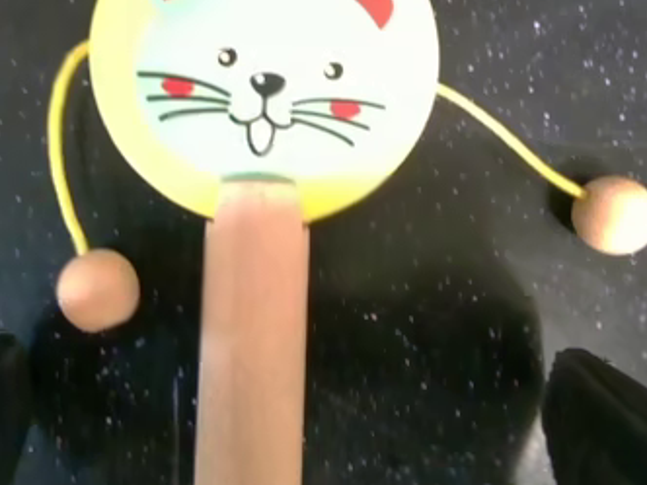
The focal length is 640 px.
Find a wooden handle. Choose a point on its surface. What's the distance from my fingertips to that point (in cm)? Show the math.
Where the fingertips would meet: at (291, 354), depth ≈ 9.9 cm
Wooden handle: at (256, 347), depth ≈ 8.6 cm
Forward = object depth − fingertip depth = 8.6 − 9.9 = -1.3 cm
Right of the fingertips ≈ -0.5 cm
Down from the fingertips ≈ -0.5 cm
Straight-line distance = √(forward² + right² + down²) = √((-1.3)² + (-0.5)² + (-0.5)²) = 1.5 cm
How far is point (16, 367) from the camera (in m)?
0.09
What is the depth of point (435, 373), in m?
0.10
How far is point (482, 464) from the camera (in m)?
0.10
